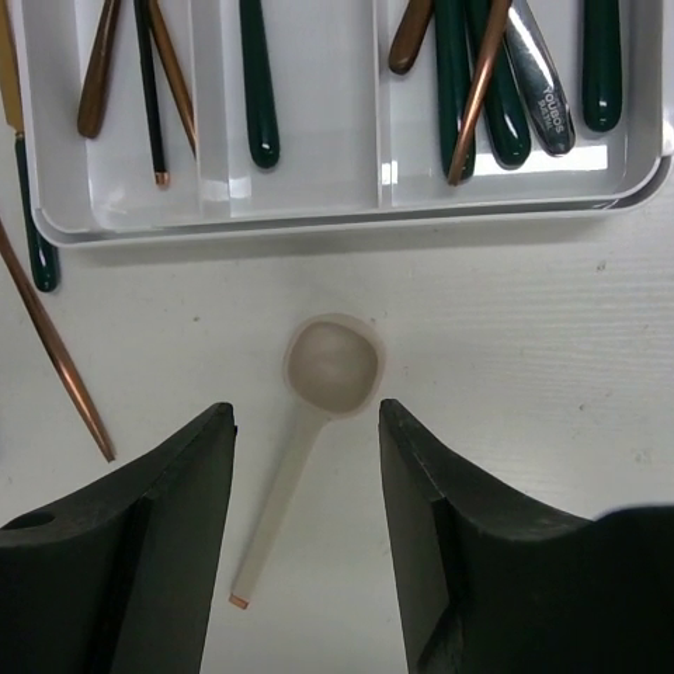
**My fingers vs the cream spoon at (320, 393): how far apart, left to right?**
0.003 metres to the right

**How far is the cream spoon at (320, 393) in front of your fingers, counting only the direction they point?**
0.068 metres

